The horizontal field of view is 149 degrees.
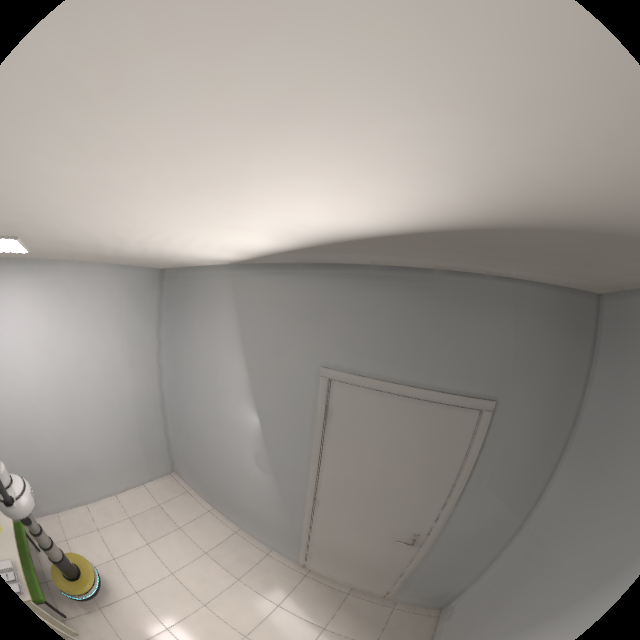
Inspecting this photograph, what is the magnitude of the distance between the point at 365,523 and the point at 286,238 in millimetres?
1675

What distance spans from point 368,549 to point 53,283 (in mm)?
3261

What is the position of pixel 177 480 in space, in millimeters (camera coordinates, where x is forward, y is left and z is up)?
(2314, 1821, -2051)

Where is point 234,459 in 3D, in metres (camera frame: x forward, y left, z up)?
(1.739, 0.710, -1.158)

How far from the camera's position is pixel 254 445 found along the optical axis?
5.260ft

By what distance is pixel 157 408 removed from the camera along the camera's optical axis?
2.31m

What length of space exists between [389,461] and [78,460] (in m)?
2.94

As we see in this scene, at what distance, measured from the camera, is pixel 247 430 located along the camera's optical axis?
1.63 metres

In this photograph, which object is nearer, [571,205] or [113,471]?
[571,205]

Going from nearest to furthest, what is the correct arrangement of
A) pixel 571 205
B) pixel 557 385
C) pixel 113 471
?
pixel 571 205 < pixel 557 385 < pixel 113 471

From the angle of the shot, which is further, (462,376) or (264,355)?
(264,355)

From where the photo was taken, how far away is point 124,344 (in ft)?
6.37

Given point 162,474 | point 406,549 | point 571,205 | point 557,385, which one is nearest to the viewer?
point 571,205

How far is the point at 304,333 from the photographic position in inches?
53.51

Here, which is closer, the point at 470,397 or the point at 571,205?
the point at 571,205

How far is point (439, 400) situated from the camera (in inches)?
39.36

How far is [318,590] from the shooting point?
3.916 feet

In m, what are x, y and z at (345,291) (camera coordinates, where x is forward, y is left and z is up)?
(1.233, -0.128, 0.144)

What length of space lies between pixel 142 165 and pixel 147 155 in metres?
0.04

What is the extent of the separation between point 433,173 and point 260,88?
247 mm

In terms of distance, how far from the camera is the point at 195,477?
2.15 m

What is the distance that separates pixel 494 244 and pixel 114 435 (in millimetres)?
3280

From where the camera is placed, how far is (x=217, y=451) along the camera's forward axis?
1853 mm
